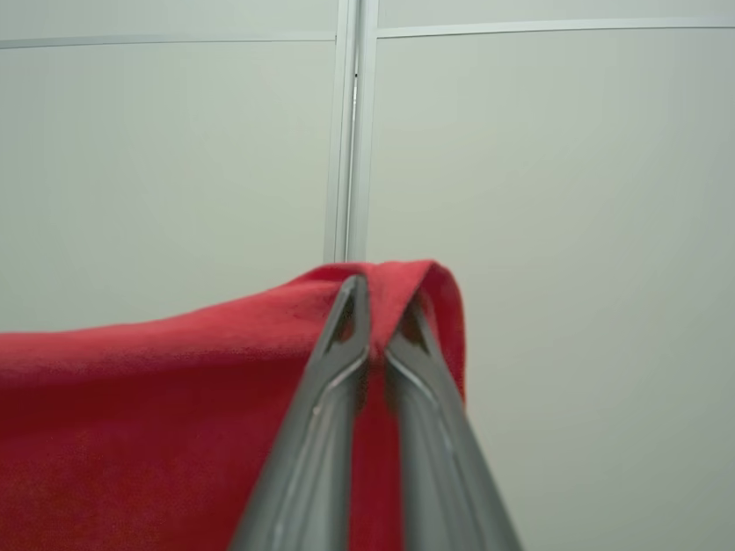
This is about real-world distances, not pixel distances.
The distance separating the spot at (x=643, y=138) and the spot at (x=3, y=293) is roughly 97 centimetres.
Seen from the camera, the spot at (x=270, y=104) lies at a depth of 61 centimetres.
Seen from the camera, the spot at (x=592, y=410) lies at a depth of 56 centimetres.
